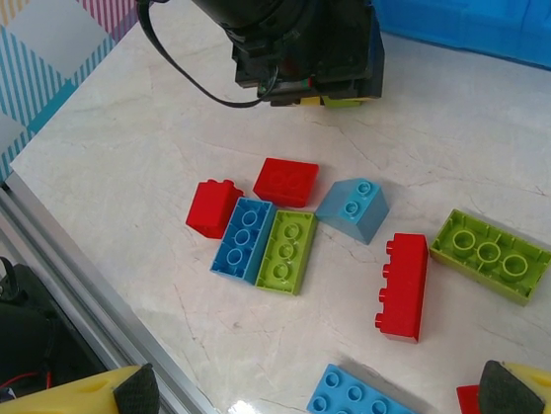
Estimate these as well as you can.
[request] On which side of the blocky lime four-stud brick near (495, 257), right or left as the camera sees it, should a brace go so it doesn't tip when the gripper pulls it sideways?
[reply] left
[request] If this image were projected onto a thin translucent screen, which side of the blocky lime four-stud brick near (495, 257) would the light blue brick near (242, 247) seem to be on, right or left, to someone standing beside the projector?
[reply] left
